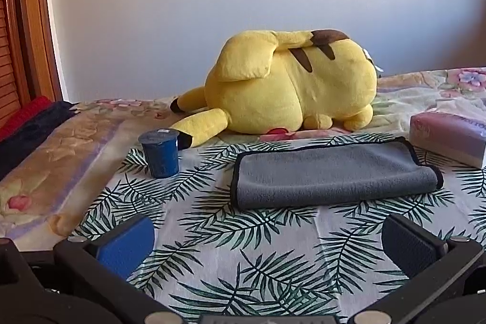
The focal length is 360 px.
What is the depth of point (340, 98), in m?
0.757
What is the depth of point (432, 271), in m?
0.076
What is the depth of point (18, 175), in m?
0.539
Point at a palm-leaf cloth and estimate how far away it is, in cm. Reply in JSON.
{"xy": [267, 247], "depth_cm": 38.5}
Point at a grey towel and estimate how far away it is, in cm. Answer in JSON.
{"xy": [332, 173], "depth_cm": 51.8}
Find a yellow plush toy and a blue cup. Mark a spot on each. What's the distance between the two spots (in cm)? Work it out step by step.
Yellow plush toy: at (291, 89), depth ≈ 74.9 cm
Blue cup: at (159, 153), depth ≈ 54.2 cm
Offset in the image plane ≈ 25.3 cm
Depth offset = 74.9 - 54.2 = 20.7 cm
Total distance = √(offset in the image plane² + depth offset²) = √(25.3² + 20.7²) = 32.7 cm
